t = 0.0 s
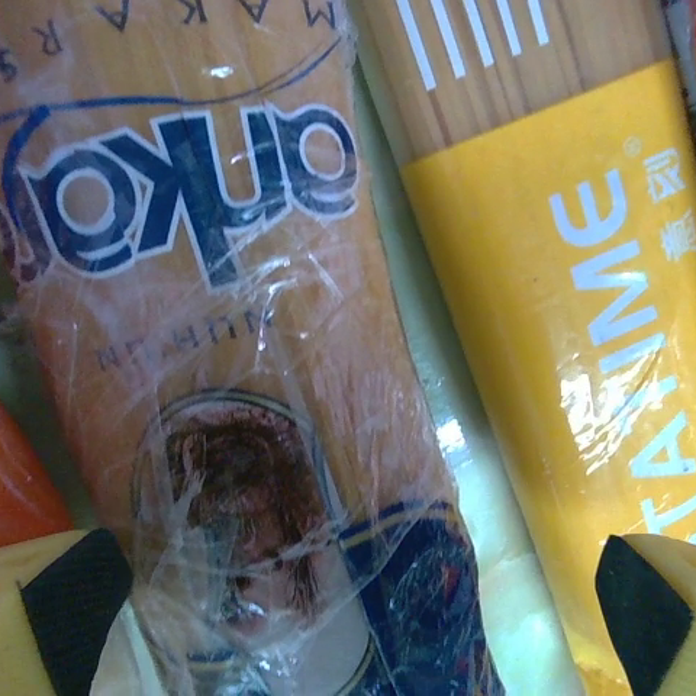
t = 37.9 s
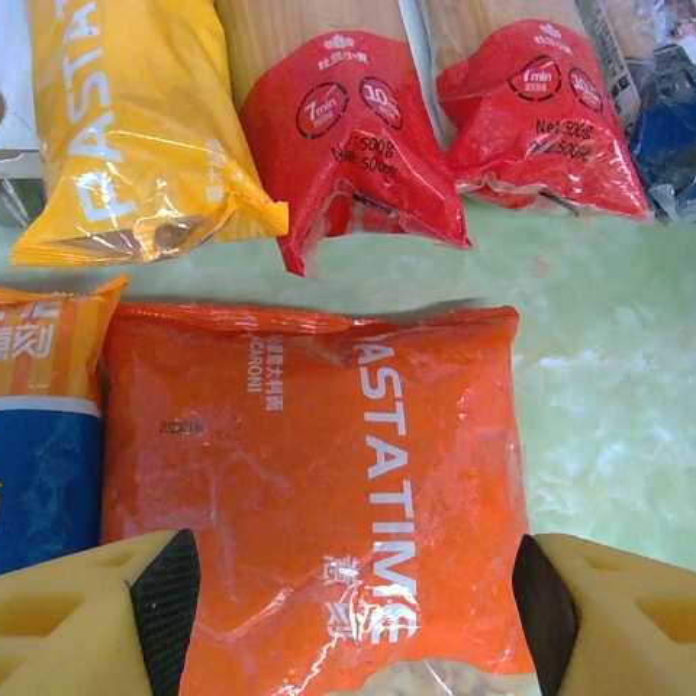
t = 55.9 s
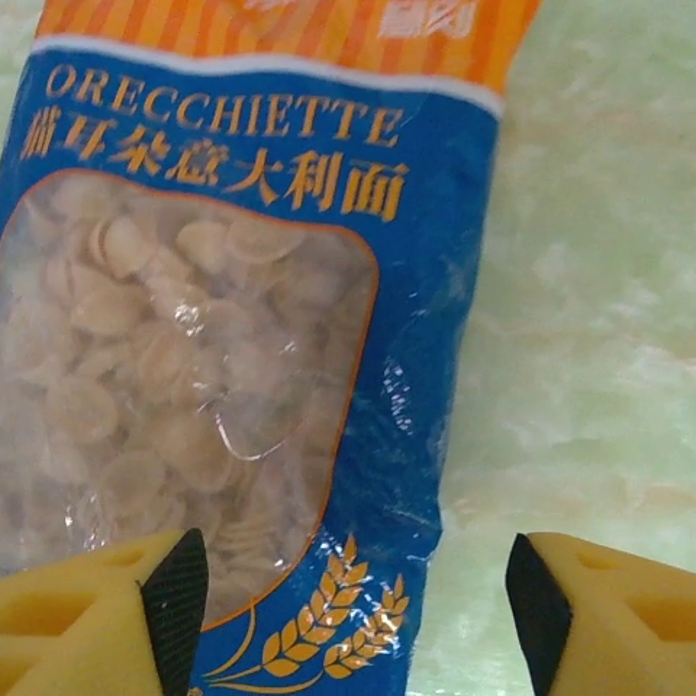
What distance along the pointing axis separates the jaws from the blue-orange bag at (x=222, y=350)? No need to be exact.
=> 7 cm
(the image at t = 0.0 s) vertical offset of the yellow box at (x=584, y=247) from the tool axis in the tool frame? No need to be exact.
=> up 4 cm
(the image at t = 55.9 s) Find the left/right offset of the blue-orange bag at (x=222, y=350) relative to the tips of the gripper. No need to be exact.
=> left 4 cm
